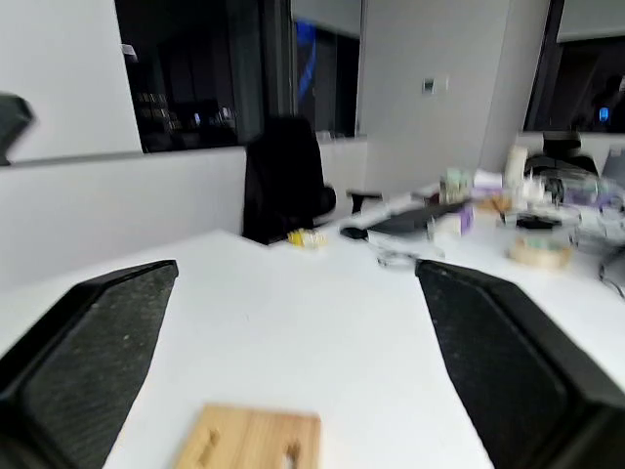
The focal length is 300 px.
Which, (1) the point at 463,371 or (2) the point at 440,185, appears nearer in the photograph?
(1) the point at 463,371

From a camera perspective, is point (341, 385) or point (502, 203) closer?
point (341, 385)

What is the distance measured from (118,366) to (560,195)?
152.4 cm

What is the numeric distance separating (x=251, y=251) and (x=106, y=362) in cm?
75.4

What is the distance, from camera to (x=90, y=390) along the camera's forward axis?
0.062 m

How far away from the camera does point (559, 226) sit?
0.915 metres

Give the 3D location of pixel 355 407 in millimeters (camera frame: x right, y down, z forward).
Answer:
(63, 188, 358)

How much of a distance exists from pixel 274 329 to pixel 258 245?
39.2 cm

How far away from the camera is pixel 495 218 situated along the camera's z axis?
1.031 metres

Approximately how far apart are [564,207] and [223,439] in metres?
1.332

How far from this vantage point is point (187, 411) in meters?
0.357

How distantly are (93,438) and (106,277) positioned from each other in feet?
0.115

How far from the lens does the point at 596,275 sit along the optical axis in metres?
0.643

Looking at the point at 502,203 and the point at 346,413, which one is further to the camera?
the point at 502,203

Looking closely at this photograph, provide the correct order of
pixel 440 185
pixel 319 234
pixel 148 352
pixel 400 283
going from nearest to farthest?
pixel 148 352
pixel 400 283
pixel 319 234
pixel 440 185

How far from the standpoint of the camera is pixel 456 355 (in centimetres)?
7.8

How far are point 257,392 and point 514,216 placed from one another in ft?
3.382

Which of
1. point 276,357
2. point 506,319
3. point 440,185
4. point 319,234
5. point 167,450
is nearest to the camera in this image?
point 506,319

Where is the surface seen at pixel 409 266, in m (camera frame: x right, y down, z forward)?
(0.252, 0.035, 0.705)

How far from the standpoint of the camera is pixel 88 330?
6.2 cm

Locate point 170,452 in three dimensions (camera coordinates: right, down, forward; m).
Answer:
(-0.140, 0.211, 0.311)

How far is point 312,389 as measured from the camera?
0.384m

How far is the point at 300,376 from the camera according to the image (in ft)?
1.323
